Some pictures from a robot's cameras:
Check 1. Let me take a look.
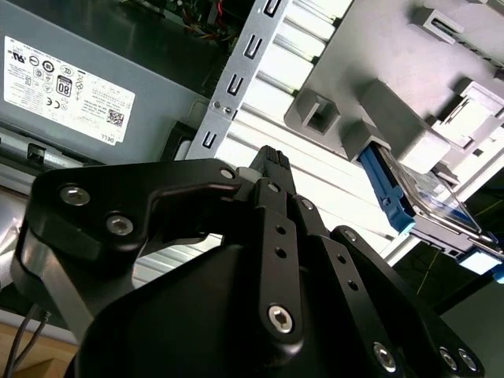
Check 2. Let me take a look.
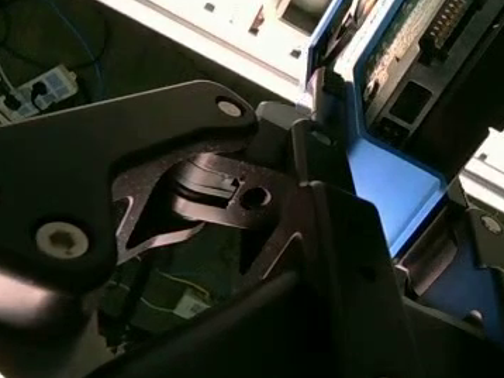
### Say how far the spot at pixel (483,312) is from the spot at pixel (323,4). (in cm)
~38.0 centimetres

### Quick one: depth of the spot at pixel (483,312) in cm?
~9.7 centimetres

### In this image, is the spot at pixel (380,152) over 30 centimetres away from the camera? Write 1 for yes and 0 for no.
0

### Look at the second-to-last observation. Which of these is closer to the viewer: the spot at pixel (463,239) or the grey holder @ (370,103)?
The spot at pixel (463,239)

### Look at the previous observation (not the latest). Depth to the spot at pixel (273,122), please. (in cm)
~36.6 centimetres

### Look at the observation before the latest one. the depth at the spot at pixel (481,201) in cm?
~137.7 centimetres

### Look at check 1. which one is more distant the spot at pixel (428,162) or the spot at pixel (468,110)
The spot at pixel (468,110)

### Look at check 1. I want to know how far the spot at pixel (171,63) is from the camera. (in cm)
~20.8 centimetres

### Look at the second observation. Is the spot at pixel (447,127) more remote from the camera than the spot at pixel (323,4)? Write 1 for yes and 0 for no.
0

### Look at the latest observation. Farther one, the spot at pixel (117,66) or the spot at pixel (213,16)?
The spot at pixel (117,66)

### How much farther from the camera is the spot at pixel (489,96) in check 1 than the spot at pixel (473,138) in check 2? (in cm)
19.5 centimetres

